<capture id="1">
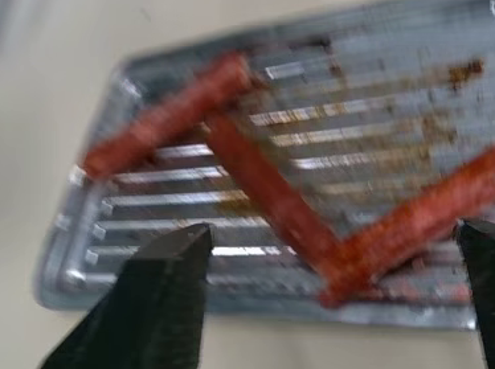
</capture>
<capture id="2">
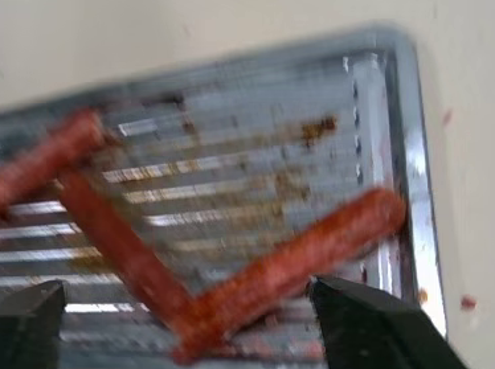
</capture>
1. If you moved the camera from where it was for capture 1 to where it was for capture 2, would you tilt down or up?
up
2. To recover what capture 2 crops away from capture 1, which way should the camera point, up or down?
down
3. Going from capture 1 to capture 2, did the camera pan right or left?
right
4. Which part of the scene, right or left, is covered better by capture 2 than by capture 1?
right
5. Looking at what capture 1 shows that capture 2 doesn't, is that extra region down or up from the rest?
down
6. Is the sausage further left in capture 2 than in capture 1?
yes
